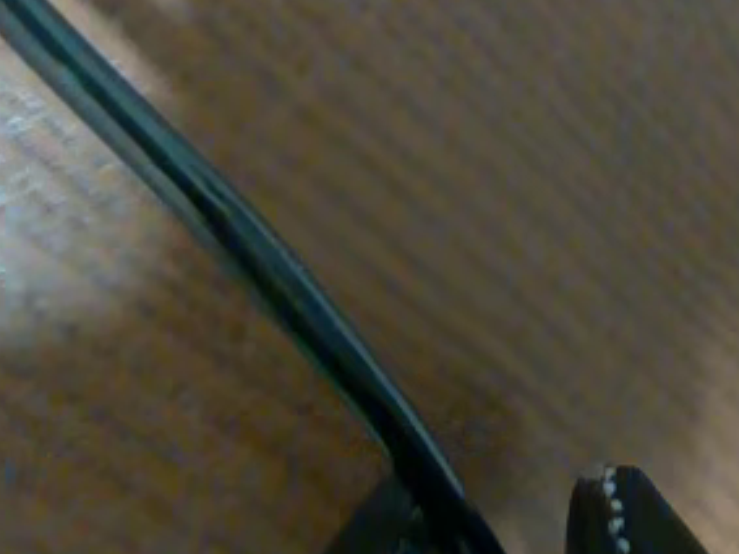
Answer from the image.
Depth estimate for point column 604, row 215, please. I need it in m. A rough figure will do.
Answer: 0.10 m
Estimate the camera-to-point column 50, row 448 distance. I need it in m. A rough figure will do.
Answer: 0.09 m
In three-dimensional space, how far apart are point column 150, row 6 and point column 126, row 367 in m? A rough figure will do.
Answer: 0.04 m
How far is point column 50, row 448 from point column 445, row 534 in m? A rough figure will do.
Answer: 0.04 m
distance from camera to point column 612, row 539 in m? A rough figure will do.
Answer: 0.08 m
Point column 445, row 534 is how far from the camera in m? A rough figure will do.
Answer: 0.10 m
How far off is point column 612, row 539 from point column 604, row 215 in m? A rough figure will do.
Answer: 0.04 m
